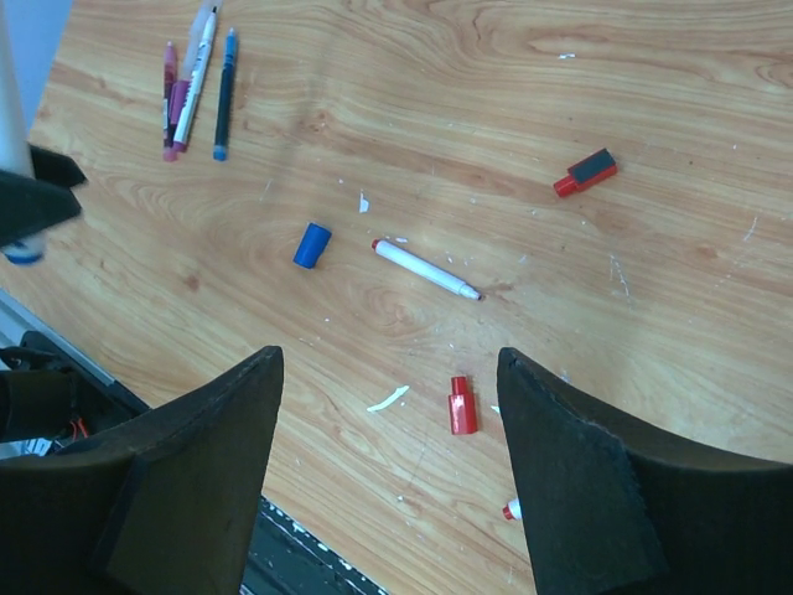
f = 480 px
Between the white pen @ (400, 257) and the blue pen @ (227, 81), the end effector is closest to the white pen.
